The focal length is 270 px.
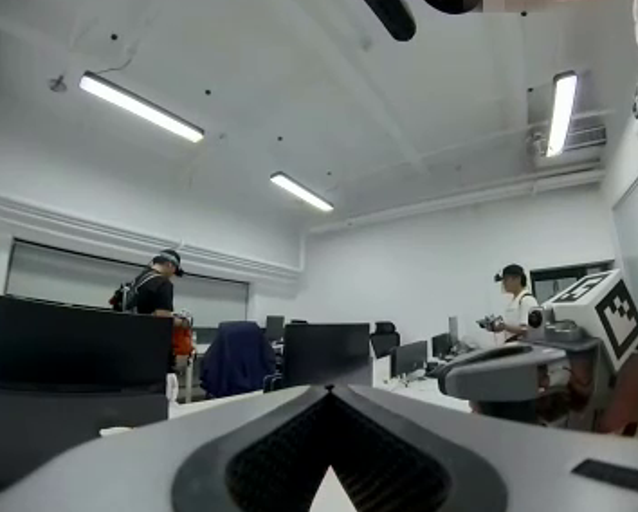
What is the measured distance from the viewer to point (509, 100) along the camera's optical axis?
2.463m

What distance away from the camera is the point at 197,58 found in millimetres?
2133

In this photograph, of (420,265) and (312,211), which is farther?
(312,211)

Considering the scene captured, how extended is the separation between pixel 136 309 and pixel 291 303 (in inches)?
136.44

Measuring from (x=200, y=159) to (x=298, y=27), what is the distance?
2472 mm

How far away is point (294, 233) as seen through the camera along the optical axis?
5358mm

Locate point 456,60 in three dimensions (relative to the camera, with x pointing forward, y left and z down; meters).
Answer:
(2.110, -1.341, -1.910)

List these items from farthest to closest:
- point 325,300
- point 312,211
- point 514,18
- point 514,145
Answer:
point 312,211
point 325,300
point 514,145
point 514,18

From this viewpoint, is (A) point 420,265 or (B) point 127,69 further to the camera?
(A) point 420,265

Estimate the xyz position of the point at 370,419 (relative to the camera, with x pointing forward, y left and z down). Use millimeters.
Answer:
(79, -16, 52)

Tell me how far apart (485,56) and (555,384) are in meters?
3.093

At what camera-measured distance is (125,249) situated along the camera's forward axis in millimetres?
3032

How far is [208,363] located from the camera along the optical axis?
5.012ft

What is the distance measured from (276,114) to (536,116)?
3.347 meters

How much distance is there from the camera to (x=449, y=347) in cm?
305.2

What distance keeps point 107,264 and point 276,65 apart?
10.754 ft

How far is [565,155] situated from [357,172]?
2.952 m

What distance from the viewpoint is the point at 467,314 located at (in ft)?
11.298

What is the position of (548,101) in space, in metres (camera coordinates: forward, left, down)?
(2.418, -2.811, -1.876)

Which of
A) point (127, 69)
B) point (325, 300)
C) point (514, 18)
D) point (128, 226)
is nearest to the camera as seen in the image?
point (514, 18)

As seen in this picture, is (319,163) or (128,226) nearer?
(128,226)

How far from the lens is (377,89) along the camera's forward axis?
252.1 cm

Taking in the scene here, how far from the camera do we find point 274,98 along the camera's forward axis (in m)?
2.708
